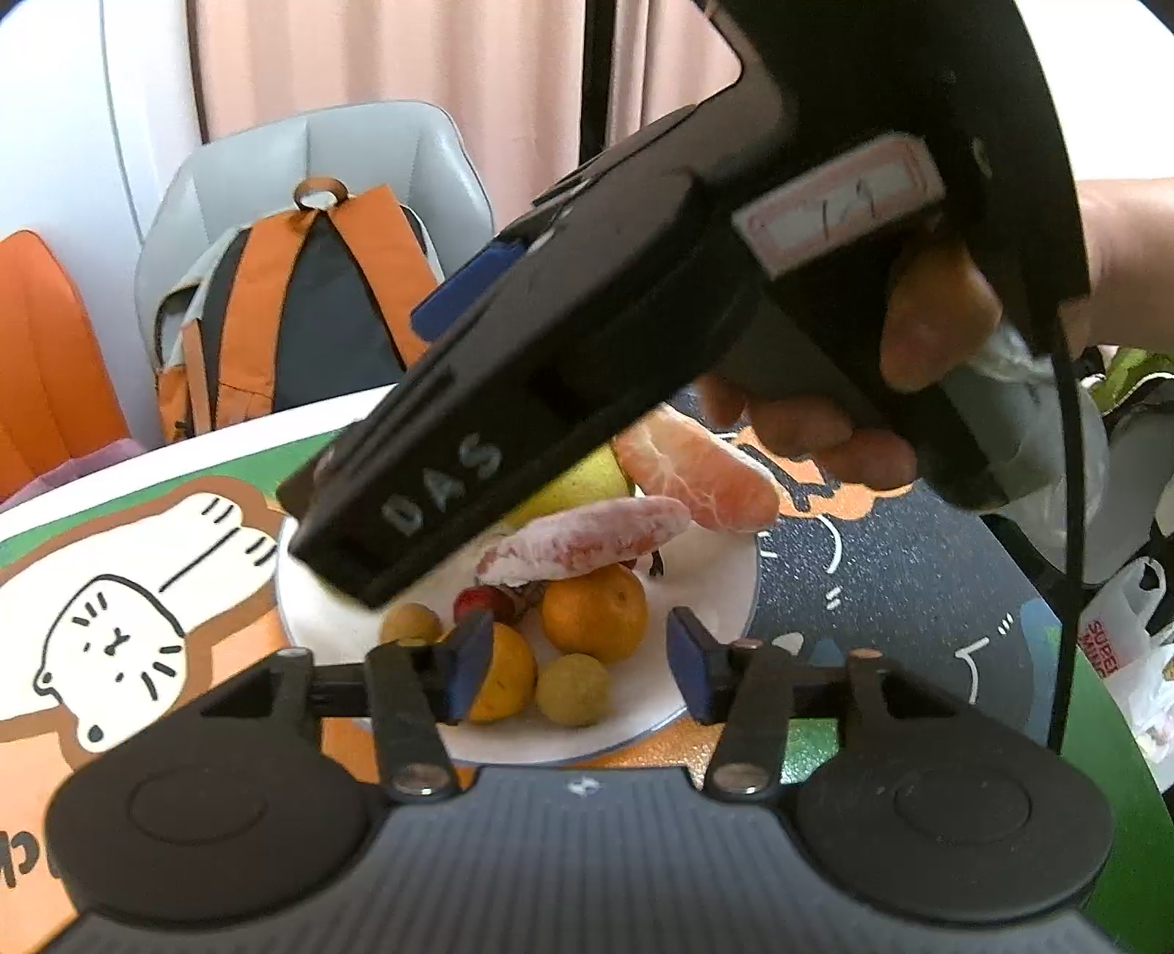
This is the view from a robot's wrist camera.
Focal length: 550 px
Prompt: Need to know the nearer one: the curtain @ <382, 66> or the small round fruit @ <573, 690>.
(a) the small round fruit
(b) the curtain
Response: a

Prompt: How wide must the gripper open to fit around the small round fruit @ <573, 690>?
(a) 1.1 inches
(b) 0.1 inches
(c) 0.5 inches
(d) 0.2 inches
Response: a

Prompt: How far is it from the small round fruit @ <573, 690> over to the curtain @ <382, 66>?
(a) 53.4 inches
(b) 100.5 inches
Response: a

